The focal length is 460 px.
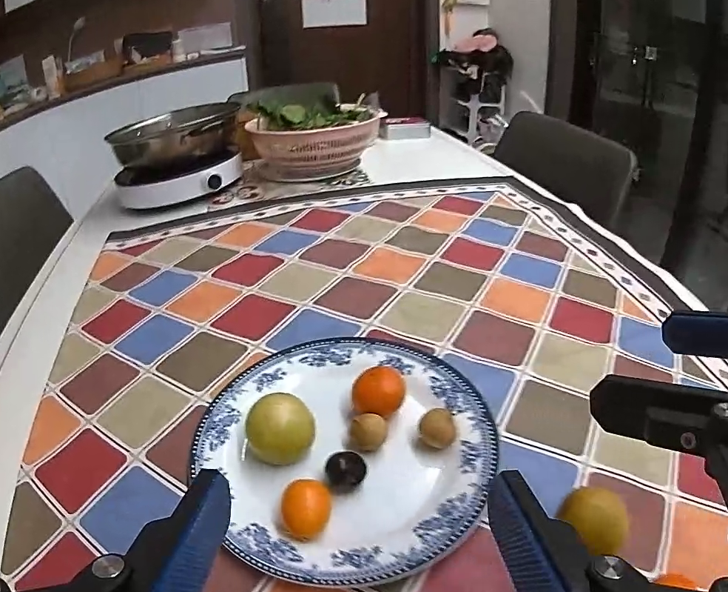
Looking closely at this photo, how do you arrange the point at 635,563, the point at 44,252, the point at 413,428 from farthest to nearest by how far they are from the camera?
the point at 44,252, the point at 413,428, the point at 635,563

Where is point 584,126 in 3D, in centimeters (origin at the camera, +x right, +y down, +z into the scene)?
(97.0, -78.4, 176.5)

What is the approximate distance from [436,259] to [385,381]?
259 mm

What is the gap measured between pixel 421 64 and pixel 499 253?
2058mm

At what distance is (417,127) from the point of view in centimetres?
108.0

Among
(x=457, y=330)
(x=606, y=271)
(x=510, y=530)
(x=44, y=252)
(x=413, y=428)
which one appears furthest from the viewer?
(x=44, y=252)

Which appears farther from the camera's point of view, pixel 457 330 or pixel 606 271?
pixel 606 271

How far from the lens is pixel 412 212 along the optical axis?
0.676 metres

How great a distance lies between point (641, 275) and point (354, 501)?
18.86 inches

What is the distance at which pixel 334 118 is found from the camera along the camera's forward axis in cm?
81.4

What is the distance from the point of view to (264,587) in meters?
0.224

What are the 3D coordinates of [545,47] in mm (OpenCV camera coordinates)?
(791, -1126, 1694)

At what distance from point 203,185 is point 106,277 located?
0.818ft

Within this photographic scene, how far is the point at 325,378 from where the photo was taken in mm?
369

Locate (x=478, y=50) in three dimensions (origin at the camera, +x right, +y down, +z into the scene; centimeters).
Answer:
(54.6, -120.7, 194.0)

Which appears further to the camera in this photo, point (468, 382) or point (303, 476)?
point (468, 382)

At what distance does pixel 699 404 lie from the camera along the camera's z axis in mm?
96

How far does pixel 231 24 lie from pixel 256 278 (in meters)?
1.830

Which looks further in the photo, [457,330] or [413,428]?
[457,330]

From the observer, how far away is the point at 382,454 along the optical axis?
0.999ft

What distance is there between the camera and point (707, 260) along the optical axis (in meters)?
1.212

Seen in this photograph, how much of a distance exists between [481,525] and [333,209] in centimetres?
52.8

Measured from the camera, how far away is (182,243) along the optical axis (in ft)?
2.057
